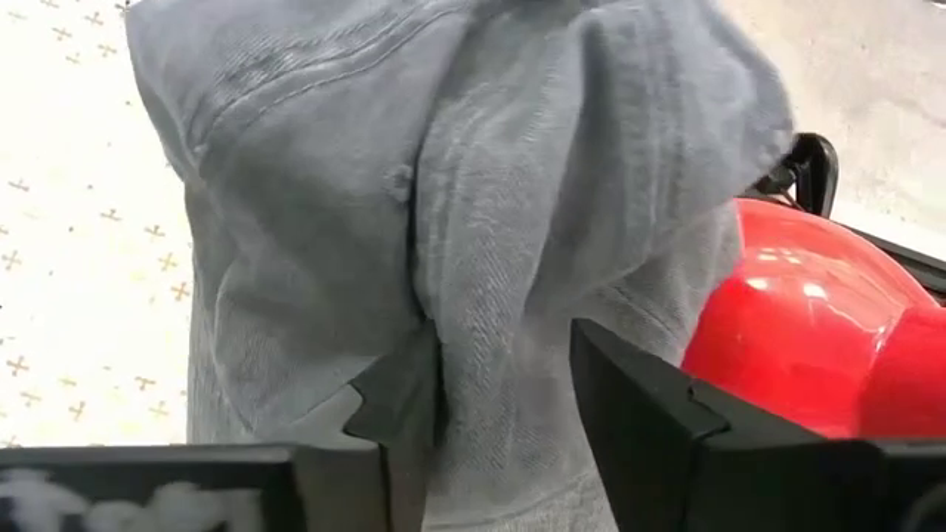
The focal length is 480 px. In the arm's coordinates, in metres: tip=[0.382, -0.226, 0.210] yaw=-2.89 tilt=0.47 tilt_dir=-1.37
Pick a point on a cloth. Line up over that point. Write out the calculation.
Cloth: at (488, 296)
Where the gripper would land: (516, 344)
Offset right in the picture ~ -0.008 m
Offset up in the picture ~ 0.010 m
Picture right, in the arm's axes = (cos(yaw), sin(yaw)) = (cos(-2.89), sin(-2.89)) = (-0.969, -0.249)
Picture up, in the arm's axes = (-sin(yaw), cos(yaw)) = (0.249, -0.969)
Move = offset right * picture right + offset up * picture up = -0.008 * (-0.969, -0.249) + 0.010 * (0.249, -0.969) = (0.010, -0.008) m
New position = tip + move = (0.382, -0.226) + (0.010, -0.008) = (0.392, -0.234) m
Distance to move = sqrt(0.010**2 + (-0.008)**2) = 0.013 m
Lined up to begin with (within 0.02 m)? 0.013 < 0.02, so yes
